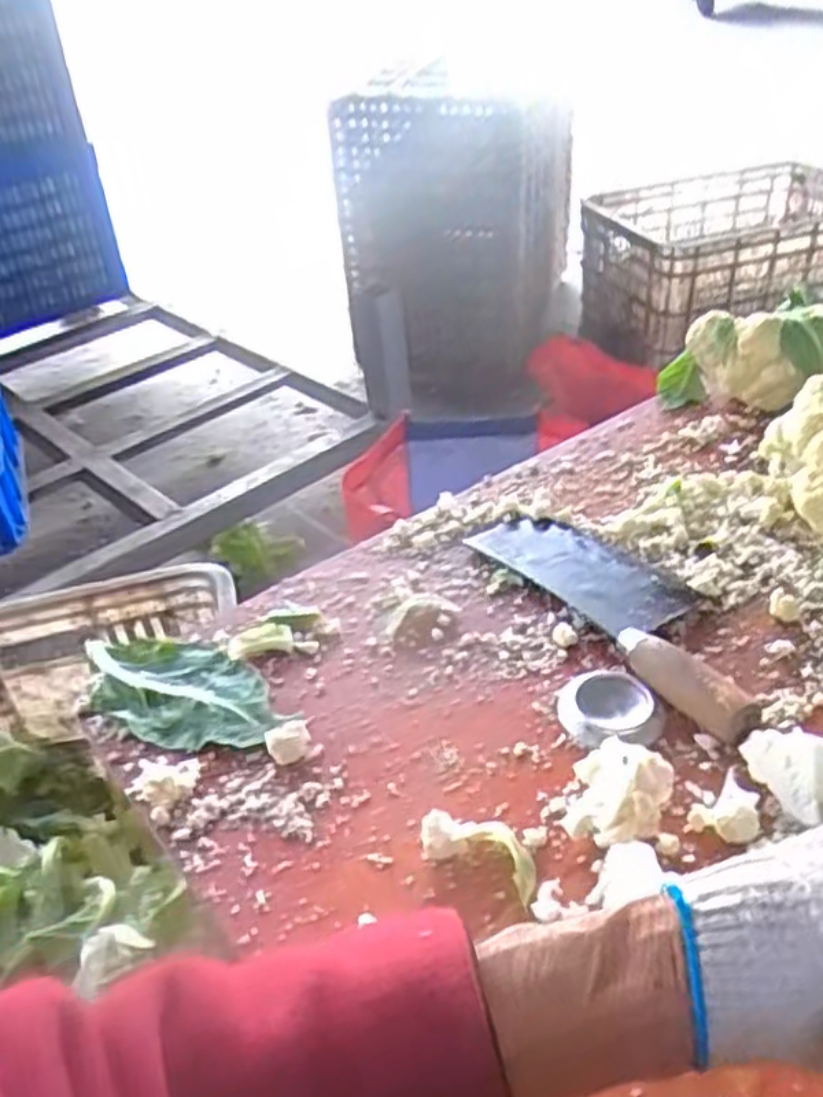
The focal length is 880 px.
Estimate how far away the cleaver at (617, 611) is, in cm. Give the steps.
Endpoints: (504, 521), (759, 723)
Physical size ~ 21.8 cm
Apparent size = sqrt((759 - 504)**2 + (723 - 521)**2) = 325 px
Depth = focal length * physical size / apparent size = 880 * 21.8 / 325 = 59.0 cm
